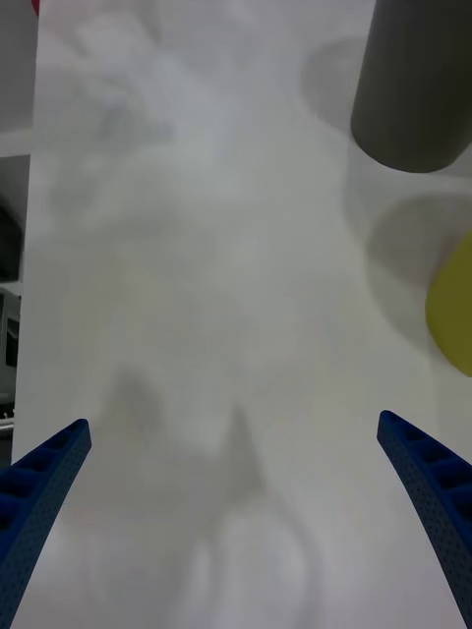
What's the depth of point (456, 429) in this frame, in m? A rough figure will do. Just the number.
0.37
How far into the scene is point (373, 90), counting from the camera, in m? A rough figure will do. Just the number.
0.44
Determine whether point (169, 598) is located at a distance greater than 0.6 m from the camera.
no
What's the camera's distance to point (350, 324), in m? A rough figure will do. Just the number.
0.41
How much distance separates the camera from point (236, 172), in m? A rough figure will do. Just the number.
0.48
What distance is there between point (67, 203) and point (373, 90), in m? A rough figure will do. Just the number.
0.38
